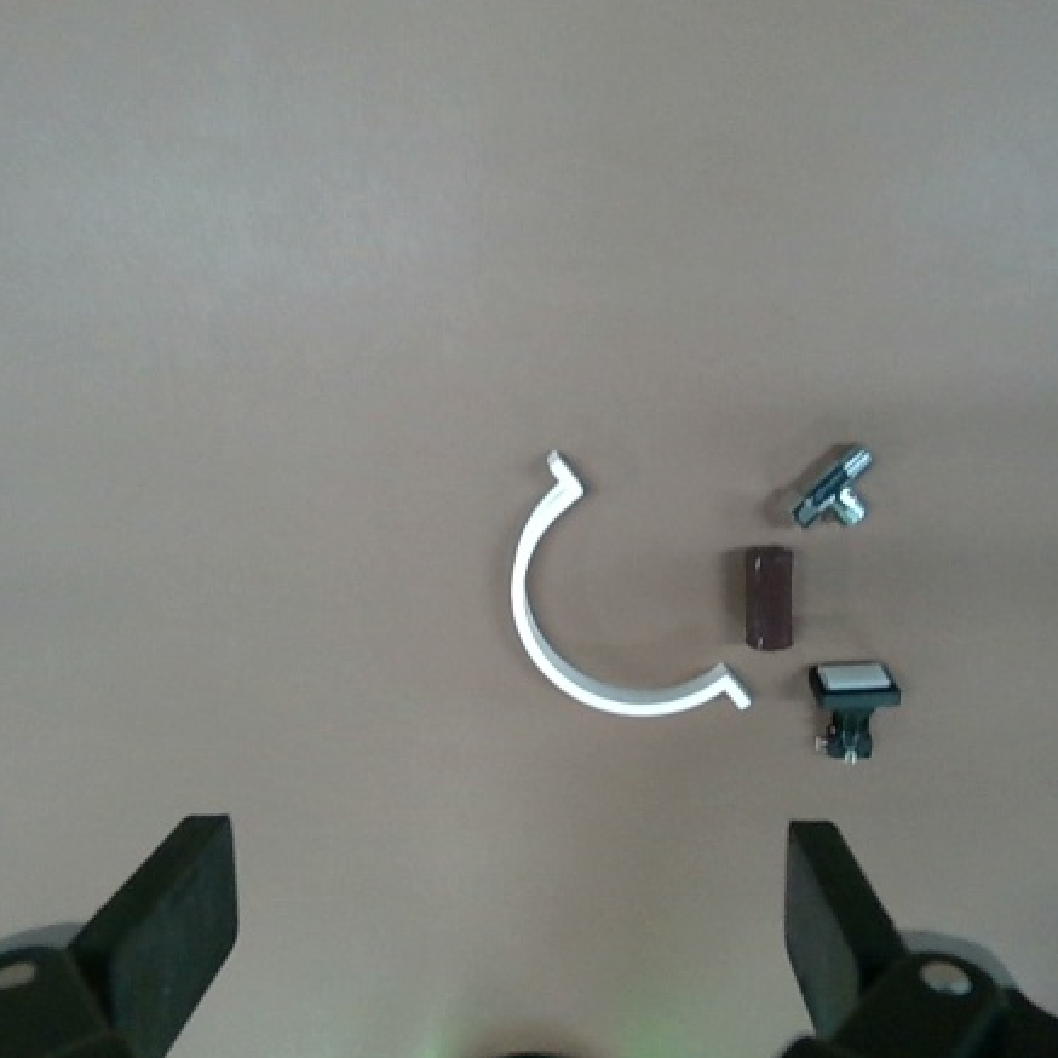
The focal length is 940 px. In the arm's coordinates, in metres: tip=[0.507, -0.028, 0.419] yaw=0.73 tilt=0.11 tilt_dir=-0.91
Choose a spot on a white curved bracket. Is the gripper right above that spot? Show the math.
White curved bracket: at (618, 700)
Spot straight below the gripper: (557, 490)
Gap right in the image ≈ 0.035 m
Gap up in the image ≈ -0.136 m
Image right, in the arm's axes = (cos(yaw), sin(yaw)) = (cos(0.73), sin(0.73)) = (0.745, 0.667)
Image up, in the arm's axes = (-sin(yaw), cos(yaw)) = (-0.667, 0.745)
Move = gap right · image right + gap up · image up = 0.035 · (0.745, 0.667) + (-0.136) · (-0.667, 0.745) = (0.117, -0.078) m
New position = tip + move = (0.507, -0.028) + (0.117, -0.078) = (0.624, -0.106) m
Distance to move = √(0.117² + (-0.078)²) = 0.141 m
Lined up (within 0.02 m)? 0.141 ≥ 0.02, so no
